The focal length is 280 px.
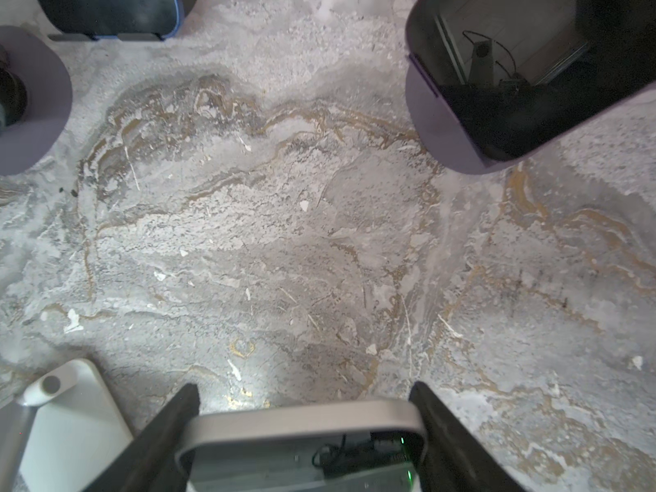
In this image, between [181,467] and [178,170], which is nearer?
[181,467]

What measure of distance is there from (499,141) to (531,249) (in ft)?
0.256

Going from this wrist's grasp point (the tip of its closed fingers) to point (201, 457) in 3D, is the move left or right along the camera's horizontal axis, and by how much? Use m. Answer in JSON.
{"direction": "left", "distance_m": 0.025}

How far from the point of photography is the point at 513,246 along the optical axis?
0.540 ft

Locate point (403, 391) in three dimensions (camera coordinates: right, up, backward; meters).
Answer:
(0.042, -0.077, -0.161)

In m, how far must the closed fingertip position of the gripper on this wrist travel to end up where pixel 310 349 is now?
0.065

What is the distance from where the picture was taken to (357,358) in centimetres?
16.0

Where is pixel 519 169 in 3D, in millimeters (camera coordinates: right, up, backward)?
(107, 41, -165)

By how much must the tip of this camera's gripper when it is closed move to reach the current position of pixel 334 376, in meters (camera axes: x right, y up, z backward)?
(0.013, -0.021, -0.065)

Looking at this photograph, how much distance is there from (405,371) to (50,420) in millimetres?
212

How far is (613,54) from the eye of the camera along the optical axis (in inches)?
3.53

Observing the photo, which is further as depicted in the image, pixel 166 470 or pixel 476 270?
pixel 476 270

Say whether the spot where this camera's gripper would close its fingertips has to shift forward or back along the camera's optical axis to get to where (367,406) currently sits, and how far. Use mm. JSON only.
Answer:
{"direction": "back", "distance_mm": 20}

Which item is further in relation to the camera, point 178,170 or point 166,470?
point 178,170

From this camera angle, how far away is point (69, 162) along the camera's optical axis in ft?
0.503

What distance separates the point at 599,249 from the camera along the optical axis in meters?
0.167

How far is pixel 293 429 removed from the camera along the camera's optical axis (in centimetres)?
7.1

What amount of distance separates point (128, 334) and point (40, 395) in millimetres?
45

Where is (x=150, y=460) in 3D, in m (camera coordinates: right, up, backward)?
(-0.042, -0.047, -0.062)

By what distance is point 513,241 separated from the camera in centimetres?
16.5

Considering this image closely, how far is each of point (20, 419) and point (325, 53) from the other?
24.6cm

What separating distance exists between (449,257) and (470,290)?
0.021 m

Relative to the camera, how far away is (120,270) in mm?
155

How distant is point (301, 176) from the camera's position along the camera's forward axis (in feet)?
0.523

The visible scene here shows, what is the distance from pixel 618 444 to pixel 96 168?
12.99 inches
